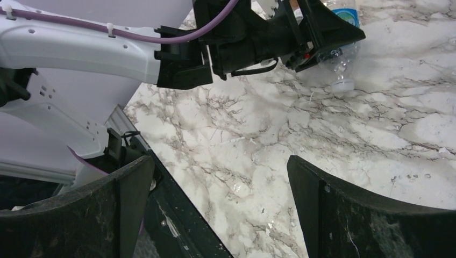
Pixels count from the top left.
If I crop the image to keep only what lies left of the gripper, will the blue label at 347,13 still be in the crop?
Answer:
No.
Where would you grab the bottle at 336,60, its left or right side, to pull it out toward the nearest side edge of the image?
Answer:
Right.
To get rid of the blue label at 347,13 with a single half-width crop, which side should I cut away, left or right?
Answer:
Right.
